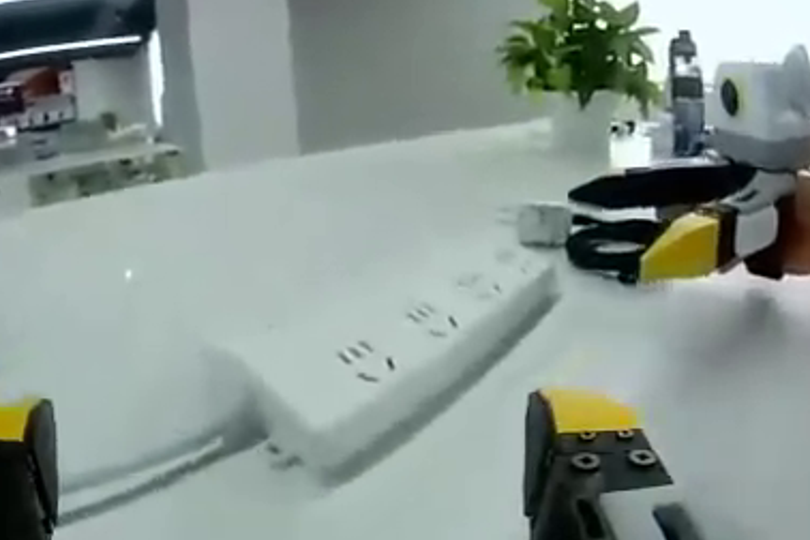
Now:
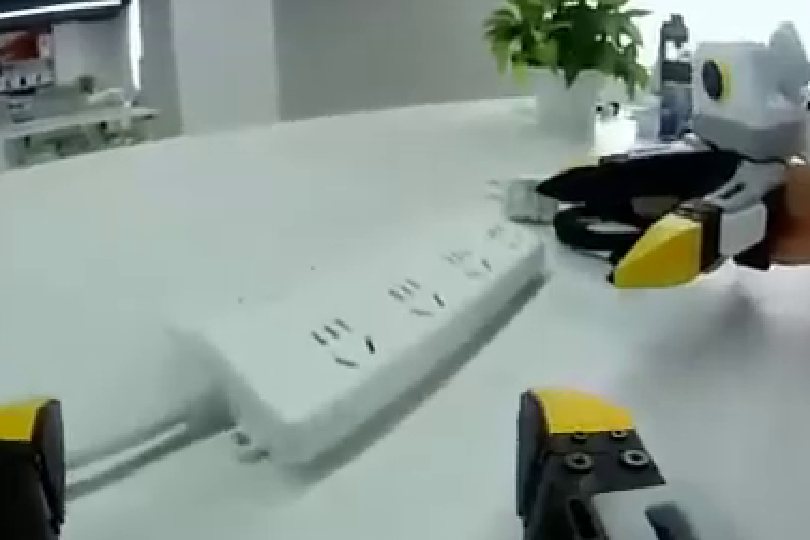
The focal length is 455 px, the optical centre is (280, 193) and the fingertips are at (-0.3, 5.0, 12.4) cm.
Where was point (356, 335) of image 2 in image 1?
[378, 354]
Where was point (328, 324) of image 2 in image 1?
[352, 346]
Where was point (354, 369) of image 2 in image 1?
[376, 383]
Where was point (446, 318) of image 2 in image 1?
[461, 337]
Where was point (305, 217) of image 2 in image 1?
[328, 249]
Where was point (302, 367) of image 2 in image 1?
[326, 380]
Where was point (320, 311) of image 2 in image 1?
[342, 333]
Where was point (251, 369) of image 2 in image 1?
[279, 383]
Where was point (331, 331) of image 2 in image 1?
[354, 351]
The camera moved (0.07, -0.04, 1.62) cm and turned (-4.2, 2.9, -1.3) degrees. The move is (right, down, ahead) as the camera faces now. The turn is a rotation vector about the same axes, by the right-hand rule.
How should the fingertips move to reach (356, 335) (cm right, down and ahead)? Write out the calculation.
In image 1: (378, 354)
Lens distortion: too large to triangulate
Depth by eye ≈ 15.4 cm
Right of the camera ≈ 2.7 cm
Down from the camera ≈ 5.0 cm
Offset = (right, down, depth) − fingertips = (2.7, 5.0, 15.4) − (-0.3, 5.0, 12.4) = (3.0, 0.0, 3.0) cm
Between the fingers? no
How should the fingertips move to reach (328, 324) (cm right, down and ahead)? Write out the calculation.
In image 1: (352, 346)
Lens distortion: too large to triangulate
Depth by eye ≈ 16.1 cm
Right of the camera ≈ 1.8 cm
Down from the camera ≈ 4.8 cm
Offset = (right, down, depth) − fingertips = (1.8, 4.8, 16.1) − (-0.3, 5.0, 12.4) = (2.1, -0.2, 3.7) cm
Between the fingers? no
